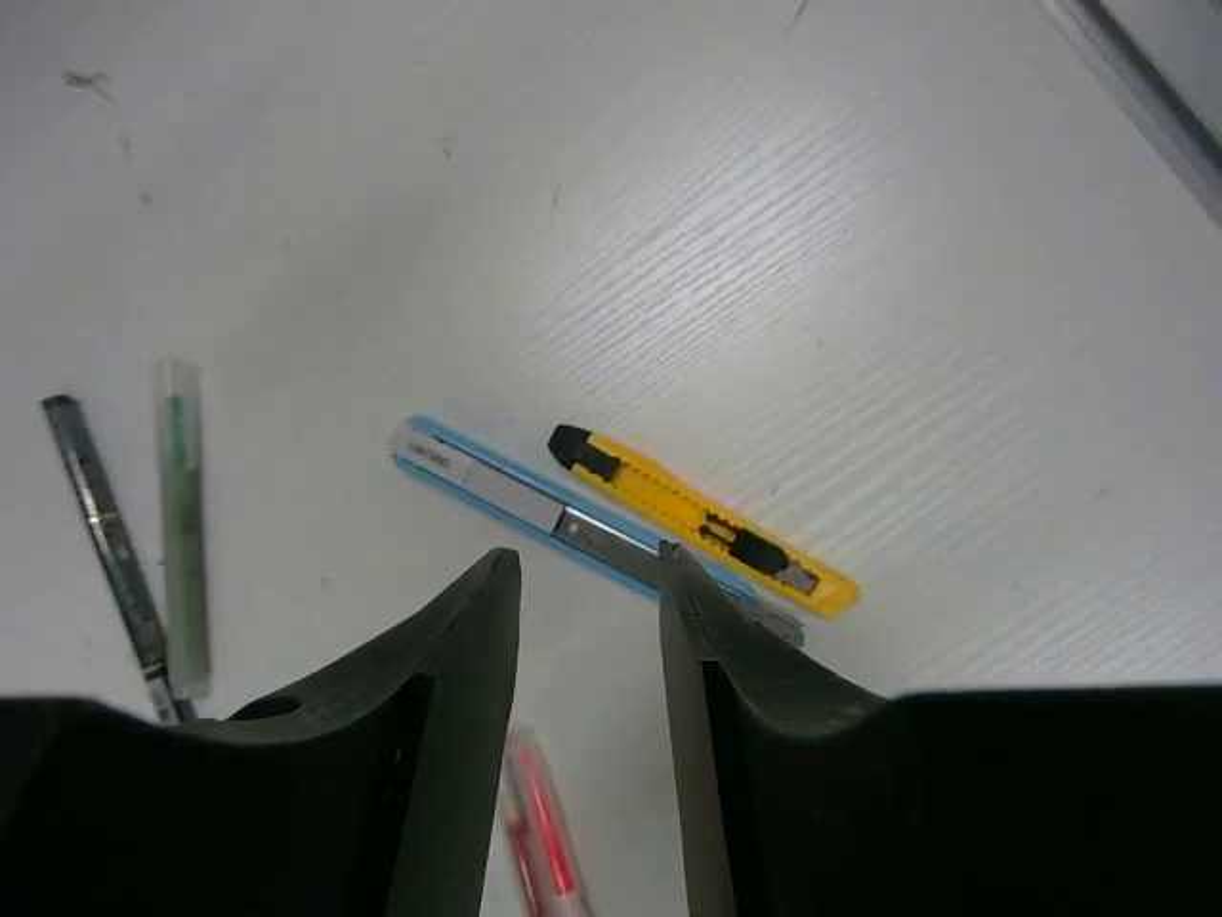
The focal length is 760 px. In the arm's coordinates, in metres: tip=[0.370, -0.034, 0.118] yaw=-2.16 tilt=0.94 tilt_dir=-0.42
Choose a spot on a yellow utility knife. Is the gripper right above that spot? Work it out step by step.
Yellow utility knife: at (621, 472)
Going straight down, the gripper lands at: (665, 539)
Error right in the image ≈ -0.012 m
Error up in the image ≈ 0.021 m
Image right, in the arm's axes = (cos(yaw), sin(yaw)) = (cos(-2.16), sin(-2.16)) = (-0.556, -0.831)
Image up, in the arm's axes = (-sin(yaw), cos(yaw)) = (0.831, -0.556)
Move = error right × image right + error up × image up = -0.012 × (-0.556, -0.831) + 0.021 × (0.831, -0.556) = (0.024, -0.002) m
Target = tip + move = (0.370, -0.034) + (0.024, -0.002) = (0.394, -0.036) m
Distance to move = √(0.024² + (-0.002)²) = 0.024 m
Lined up (within 0.02 m)? 0.024 ≥ 0.02, so no
